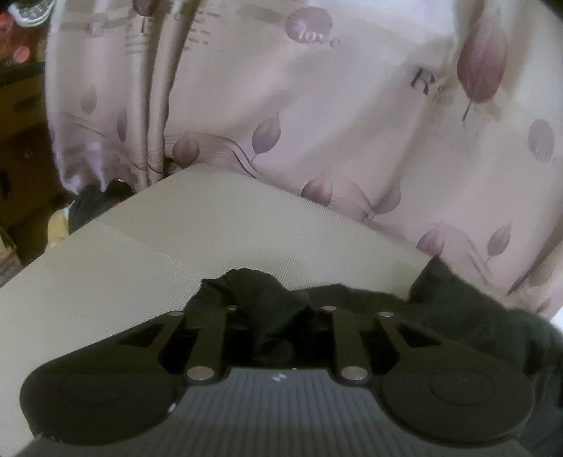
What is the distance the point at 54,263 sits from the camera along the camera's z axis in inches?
9.06

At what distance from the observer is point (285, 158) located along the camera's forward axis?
482 mm

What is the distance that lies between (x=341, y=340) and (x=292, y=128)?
436 millimetres

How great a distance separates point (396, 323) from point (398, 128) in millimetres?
395

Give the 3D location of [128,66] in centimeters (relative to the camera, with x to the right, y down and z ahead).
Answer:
(-28.5, -34.2, 37.2)

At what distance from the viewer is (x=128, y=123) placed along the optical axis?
17.57 inches

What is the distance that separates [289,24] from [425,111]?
26.0cm

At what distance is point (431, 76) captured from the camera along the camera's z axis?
1.004 ft

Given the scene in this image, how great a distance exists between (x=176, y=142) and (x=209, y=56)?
18.6 centimetres

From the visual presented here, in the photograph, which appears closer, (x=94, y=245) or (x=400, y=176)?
(x=94, y=245)

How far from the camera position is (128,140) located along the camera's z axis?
47.6 cm

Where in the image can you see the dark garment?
(267, 299)

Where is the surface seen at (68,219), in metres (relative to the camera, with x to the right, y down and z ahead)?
(-0.623, -0.066, 0.615)

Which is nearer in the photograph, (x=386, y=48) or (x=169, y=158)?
(x=386, y=48)

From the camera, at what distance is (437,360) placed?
0.059 metres

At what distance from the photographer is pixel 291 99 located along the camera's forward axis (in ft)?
1.352

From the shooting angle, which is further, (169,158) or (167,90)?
(169,158)

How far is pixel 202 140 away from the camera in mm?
472

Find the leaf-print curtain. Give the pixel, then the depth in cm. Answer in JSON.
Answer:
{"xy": [317, 123], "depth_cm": 42.5}
